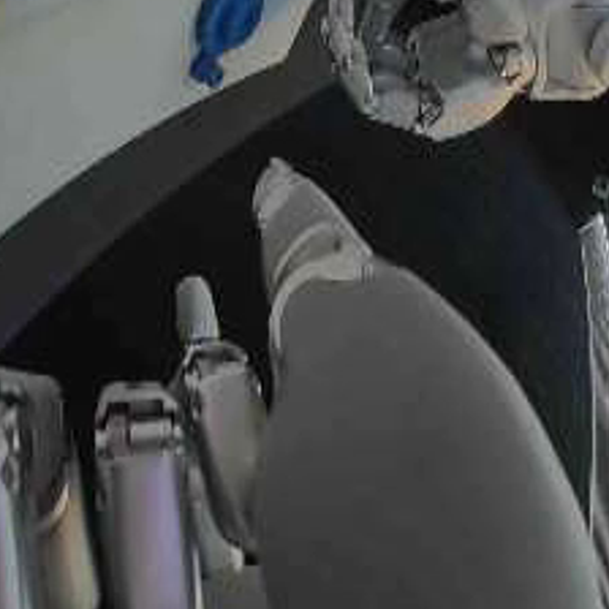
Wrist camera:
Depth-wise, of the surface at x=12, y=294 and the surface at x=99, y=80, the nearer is the surface at x=99, y=80.
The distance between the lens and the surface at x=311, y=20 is 386 mm.
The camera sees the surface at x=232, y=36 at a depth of 241 mm.
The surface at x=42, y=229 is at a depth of 229 mm.
